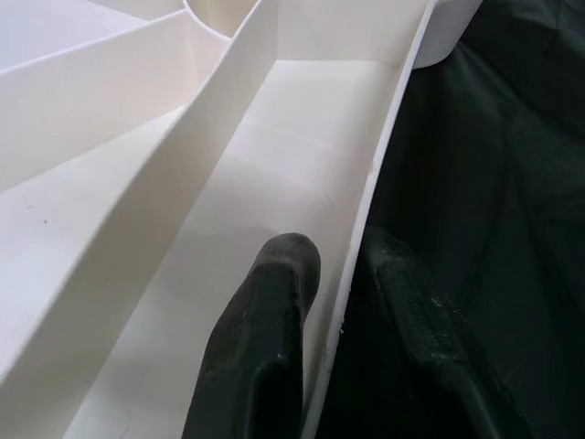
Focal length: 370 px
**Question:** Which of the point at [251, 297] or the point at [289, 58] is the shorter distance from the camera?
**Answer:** The point at [251, 297]

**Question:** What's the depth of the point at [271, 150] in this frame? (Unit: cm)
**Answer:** ~16.8 cm

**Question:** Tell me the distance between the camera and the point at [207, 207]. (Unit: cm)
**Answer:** ~14.8 cm

